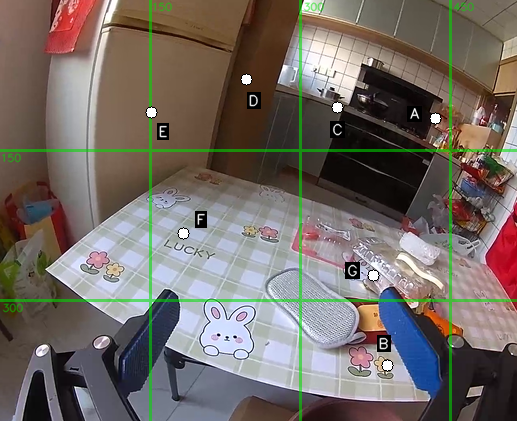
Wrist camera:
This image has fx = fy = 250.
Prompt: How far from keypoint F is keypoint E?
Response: ~0.328 m

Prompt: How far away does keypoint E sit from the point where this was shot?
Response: ~0.549 m

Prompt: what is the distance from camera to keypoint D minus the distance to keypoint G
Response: ~0.373 m

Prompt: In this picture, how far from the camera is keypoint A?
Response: ~1.953 m

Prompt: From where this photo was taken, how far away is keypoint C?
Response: ~1.961 m

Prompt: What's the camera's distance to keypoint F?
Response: ~0.463 m

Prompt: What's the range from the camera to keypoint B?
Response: ~0.283 m

